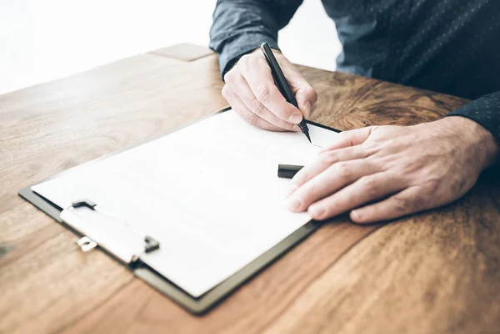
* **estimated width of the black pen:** 1.3cm
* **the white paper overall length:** 28.2cm
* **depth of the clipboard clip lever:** 46.7cm
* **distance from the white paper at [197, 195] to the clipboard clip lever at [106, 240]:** 9.5cm
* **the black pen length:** 13.2cm
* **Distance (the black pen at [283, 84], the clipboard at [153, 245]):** 29.4cm
